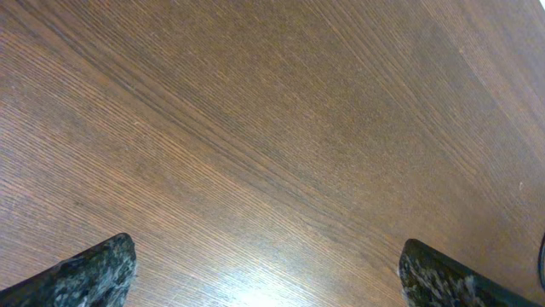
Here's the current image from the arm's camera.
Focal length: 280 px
Work out how far the spot at [124, 295] is from the camera's viewpoint. Answer in cm. Just the number.
8.8

is the spot at [263, 127] closer than 50 centimeters to the camera
Yes.

Who is nearer to the camera, the spot at [519, 210] or the spot at [203, 108]?
spot at [203, 108]

What's the 3D distance the spot at [386, 162] to the spot at [519, 210] in cm? Just the number.
27.7

Distance of the spot at [292, 234] from the lens in cm? Just the number.
29.2

For this image, is the spot at [289, 260] less than 20 centimeters away from the camera?
No.

Tell me the distance from the camera to the spot at [386, 162]. Answer in cm. Just the number.
32.2

